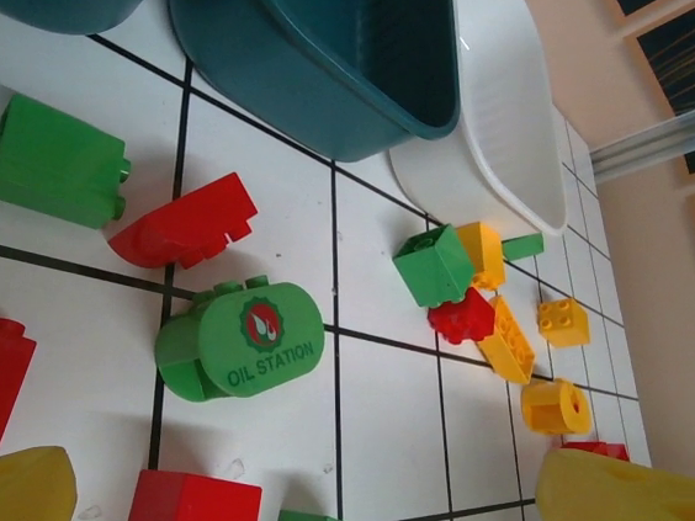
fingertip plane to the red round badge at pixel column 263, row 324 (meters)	0.092
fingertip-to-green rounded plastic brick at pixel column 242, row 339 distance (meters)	0.088
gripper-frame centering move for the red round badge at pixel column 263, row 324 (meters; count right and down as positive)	[-0.015, 0.020]
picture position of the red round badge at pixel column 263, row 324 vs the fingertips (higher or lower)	higher
